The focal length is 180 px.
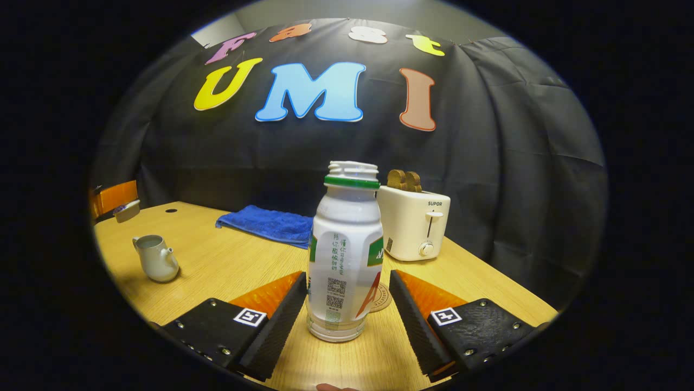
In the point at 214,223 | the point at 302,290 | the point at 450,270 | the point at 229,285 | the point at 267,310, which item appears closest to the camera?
the point at 267,310

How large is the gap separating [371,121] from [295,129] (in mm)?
232

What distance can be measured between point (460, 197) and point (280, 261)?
0.607m

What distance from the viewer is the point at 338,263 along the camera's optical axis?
0.321 feet

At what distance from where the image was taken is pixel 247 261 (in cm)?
26.5

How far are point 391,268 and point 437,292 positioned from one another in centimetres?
22.8

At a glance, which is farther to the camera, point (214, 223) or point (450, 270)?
point (214, 223)

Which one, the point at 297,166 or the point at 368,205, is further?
the point at 297,166

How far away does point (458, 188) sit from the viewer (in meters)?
0.534

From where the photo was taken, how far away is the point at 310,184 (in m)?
0.512

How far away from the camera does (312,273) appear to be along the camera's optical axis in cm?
10.8

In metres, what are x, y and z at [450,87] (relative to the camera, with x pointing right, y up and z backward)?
(0.422, 0.529, -0.472)

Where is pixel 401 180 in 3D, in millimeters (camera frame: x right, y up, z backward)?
(122, 52, -382)

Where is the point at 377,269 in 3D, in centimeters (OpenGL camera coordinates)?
(1.9, -5.2, -10.6)

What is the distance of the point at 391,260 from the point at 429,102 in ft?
1.970

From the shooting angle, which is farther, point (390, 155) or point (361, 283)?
point (390, 155)

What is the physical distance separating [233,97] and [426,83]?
73.2cm

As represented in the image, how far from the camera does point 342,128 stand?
47.3 cm

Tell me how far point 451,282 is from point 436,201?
0.182 meters

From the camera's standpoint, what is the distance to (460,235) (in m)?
0.553

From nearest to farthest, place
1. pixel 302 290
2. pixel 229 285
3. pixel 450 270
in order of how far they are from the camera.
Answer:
pixel 302 290, pixel 229 285, pixel 450 270

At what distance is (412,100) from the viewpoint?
1.565 feet

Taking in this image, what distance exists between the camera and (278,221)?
43.7cm
